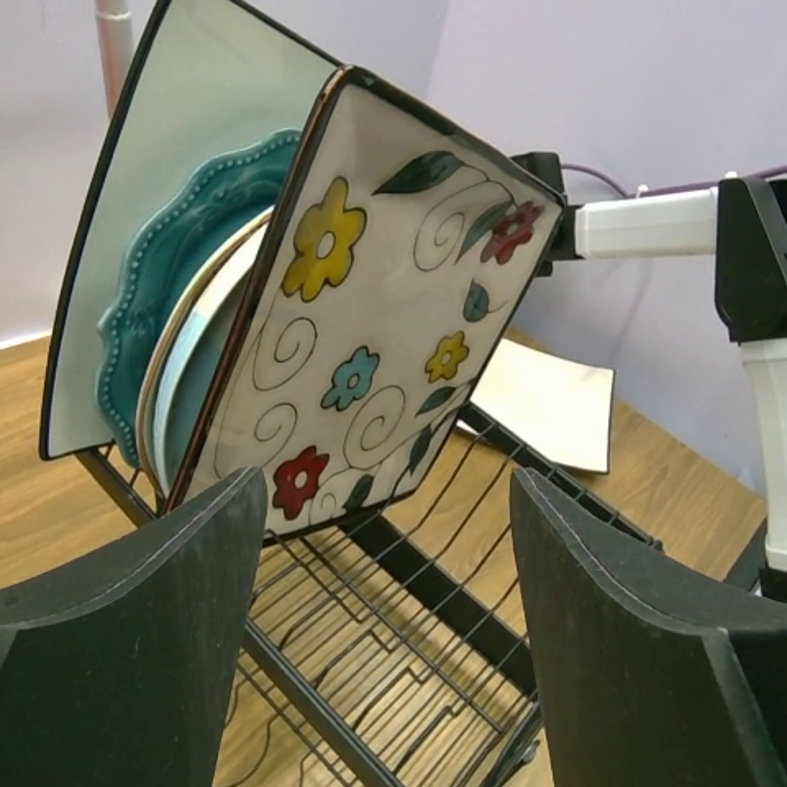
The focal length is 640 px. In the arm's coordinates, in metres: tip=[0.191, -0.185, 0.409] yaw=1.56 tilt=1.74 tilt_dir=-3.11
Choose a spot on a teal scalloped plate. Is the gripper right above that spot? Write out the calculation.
Teal scalloped plate: pixel (223, 195)
Going straight down, the gripper lands: below the picture
Error right in the picture: about -0.075 m
Error up in the picture: about 0.168 m
Picture right, in the arm's axes = (cos(yaw), sin(yaw)) = (cos(1.56), sin(1.56)) = (0.011, 1.000)
Picture up, in the arm's axes = (-sin(yaw), cos(yaw)) = (-1.000, 0.011)
Move = error right * picture right + error up * picture up = -0.075 * (0.011, 1.000) + 0.168 * (-1.000, 0.011) = (-0.169, -0.073) m
Goal = tip + move = (0.191, -0.185) + (-0.169, -0.073) = (0.022, -0.258) m
Length of the move = sqrt((-0.169)^2 + (-0.073)^2) = 0.184 m
Lined up (within 0.02 m)? 0.184 >= 0.02, so no
